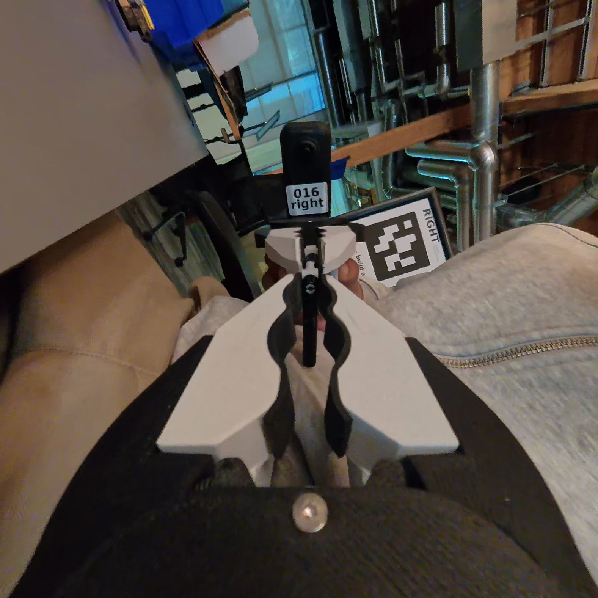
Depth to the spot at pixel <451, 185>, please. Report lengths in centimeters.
301.0 centimeters
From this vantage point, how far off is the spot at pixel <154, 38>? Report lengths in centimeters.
41.7 centimeters
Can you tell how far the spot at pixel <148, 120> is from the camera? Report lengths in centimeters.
26.1 centimeters
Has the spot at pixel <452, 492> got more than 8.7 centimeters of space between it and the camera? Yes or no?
no
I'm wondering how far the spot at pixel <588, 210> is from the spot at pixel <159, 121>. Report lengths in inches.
104.5 inches
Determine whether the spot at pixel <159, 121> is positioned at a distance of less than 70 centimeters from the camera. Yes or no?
yes
